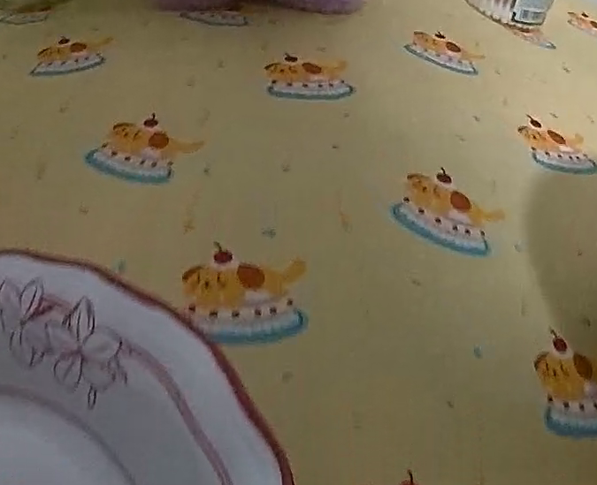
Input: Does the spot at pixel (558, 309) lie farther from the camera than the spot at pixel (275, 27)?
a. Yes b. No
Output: b
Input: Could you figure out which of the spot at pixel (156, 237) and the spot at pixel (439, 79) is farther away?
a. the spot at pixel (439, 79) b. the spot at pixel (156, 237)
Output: a
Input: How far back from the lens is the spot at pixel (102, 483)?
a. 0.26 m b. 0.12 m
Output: b
